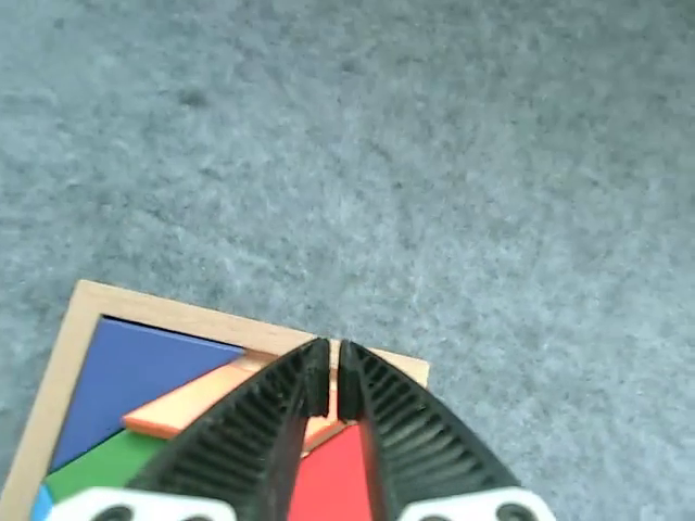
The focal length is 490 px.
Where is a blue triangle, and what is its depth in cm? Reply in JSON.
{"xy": [136, 363], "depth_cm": 15.8}
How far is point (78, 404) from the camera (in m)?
0.154
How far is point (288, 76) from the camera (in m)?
0.195
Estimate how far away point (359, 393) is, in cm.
10.6
